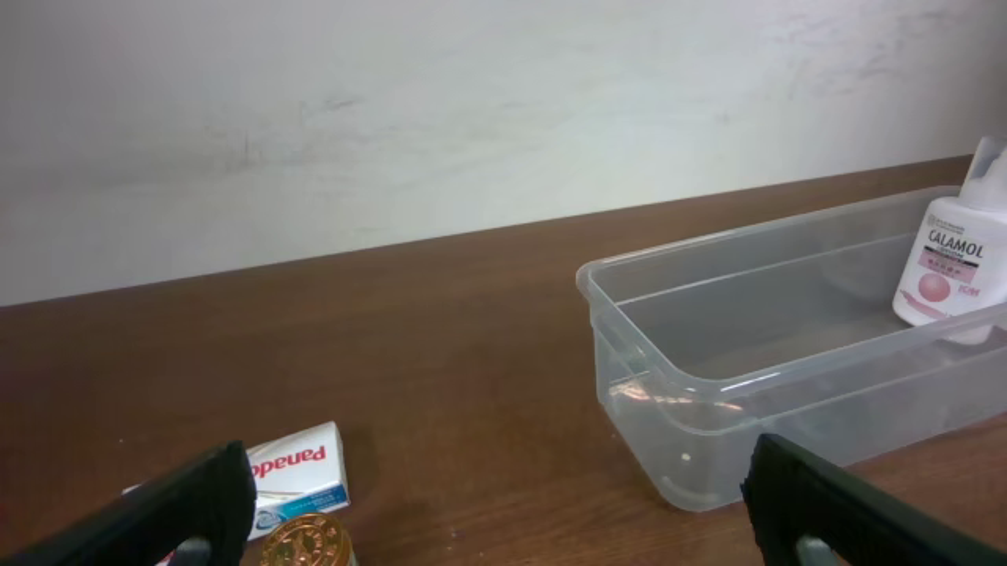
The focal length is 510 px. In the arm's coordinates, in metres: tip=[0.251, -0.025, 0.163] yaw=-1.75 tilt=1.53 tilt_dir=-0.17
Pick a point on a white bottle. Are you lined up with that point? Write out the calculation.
White bottle: at (952, 283)
Where the gripper would land, going straight down: below the image
Gap right in the image ≈ 0.313 m
Gap up in the image ≈ 0.256 m
Image right, in the arm's axes = (cos(yaw), sin(yaw)) = (cos(-1.75), sin(-1.75)) = (-0.178, -0.984)
Image up, in the arm's axes = (-sin(yaw), cos(yaw)) = (0.984, -0.178)
Move = gap right · image right + gap up · image up = 0.313 · (-0.178, -0.984) + 0.256 · (0.984, -0.178) = (0.196, -0.354) m
Goal = tip + move = (0.251, -0.025) + (0.196, -0.354) = (0.447, -0.379) m
Length of the move = √(0.196² + (-0.354)²) = 0.405 m
Lined up (within 0.02 m)? 0.405 ≥ 0.02, so no
